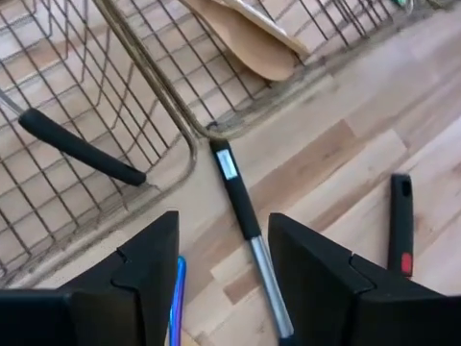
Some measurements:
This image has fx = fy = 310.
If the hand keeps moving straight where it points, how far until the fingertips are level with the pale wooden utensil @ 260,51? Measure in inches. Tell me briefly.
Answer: The approach depth from the fingertips to the pale wooden utensil @ 260,51 is about 11.0 inches.
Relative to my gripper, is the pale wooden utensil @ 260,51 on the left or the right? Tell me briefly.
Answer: The pale wooden utensil @ 260,51 lies to the gripper's right.
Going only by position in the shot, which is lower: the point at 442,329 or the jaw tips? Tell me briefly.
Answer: In the shot, the point at 442,329 appears lower than the jaw tips.
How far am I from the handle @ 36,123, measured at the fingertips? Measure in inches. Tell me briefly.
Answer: From the fingertips, the distance to the handle @ 36,123 comes to 8.3 inches.
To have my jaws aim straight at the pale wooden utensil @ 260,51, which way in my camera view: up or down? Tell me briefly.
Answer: In the gripper's camera frame, the direction toward the pale wooden utensil @ 260,51 is up.
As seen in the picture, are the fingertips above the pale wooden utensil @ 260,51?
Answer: No.
